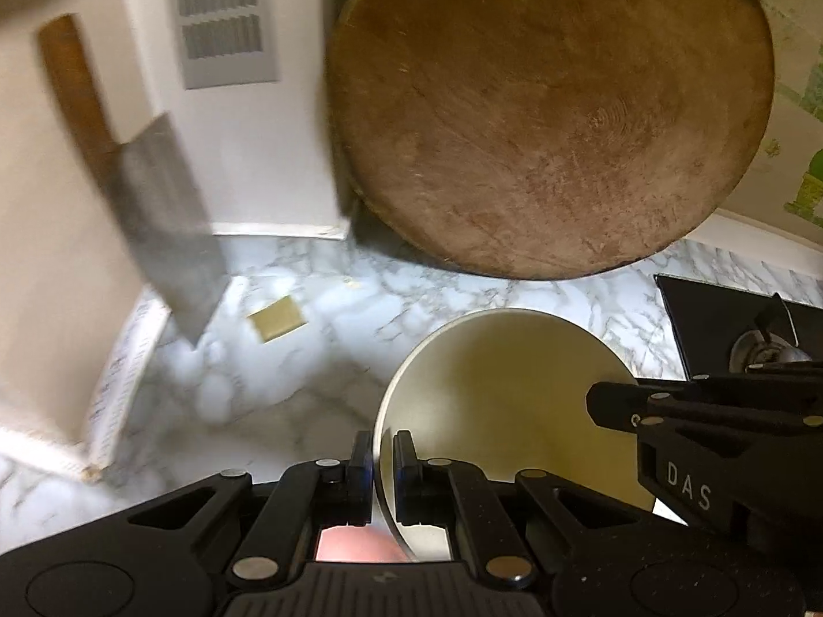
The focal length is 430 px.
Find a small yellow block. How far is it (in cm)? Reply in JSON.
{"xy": [277, 319], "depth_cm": 38.9}
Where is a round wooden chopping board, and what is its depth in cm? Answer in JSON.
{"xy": [536, 116], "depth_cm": 27.3}
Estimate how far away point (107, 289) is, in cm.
27.3
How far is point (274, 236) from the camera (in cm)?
39.1
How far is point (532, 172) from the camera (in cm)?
31.7
